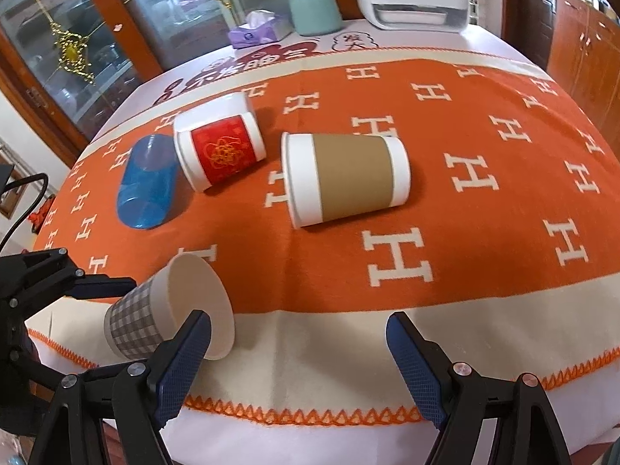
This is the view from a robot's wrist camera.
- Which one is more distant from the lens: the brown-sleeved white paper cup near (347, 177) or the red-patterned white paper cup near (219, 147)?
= red-patterned white paper cup
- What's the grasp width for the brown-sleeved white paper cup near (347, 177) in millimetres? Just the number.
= 60
